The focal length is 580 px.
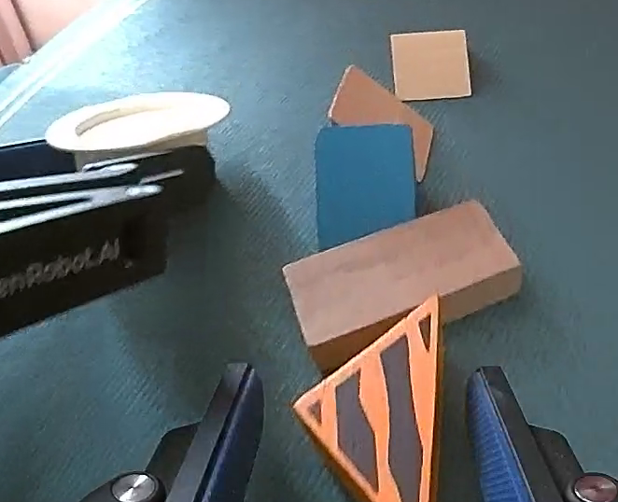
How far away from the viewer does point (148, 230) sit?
0.393 feet

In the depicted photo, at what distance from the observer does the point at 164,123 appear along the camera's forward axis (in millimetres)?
184

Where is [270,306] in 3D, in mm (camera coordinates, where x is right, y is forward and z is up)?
(-11, 167, -16)

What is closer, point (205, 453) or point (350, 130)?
point (205, 453)

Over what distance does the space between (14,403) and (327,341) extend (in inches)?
4.15

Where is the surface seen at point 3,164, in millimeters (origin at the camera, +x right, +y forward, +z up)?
(-105, 175, 28)

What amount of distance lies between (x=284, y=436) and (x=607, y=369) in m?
0.084

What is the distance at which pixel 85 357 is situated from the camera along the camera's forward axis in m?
0.169

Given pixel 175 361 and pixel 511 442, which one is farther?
pixel 175 361

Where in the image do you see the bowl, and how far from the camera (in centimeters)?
[140,119], 19.0 centimeters

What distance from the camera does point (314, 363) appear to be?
152mm

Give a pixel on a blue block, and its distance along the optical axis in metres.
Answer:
(366, 180), 0.168 metres

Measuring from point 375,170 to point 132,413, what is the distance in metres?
0.100

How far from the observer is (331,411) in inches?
4.35

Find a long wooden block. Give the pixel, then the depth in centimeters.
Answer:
(397, 273), 14.8 centimeters

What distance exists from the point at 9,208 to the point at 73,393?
79 millimetres

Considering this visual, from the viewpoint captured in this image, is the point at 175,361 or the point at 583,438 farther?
the point at 175,361

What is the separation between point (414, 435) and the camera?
104mm

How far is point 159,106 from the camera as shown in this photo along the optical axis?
19.5 centimetres

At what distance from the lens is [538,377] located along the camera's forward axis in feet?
0.442
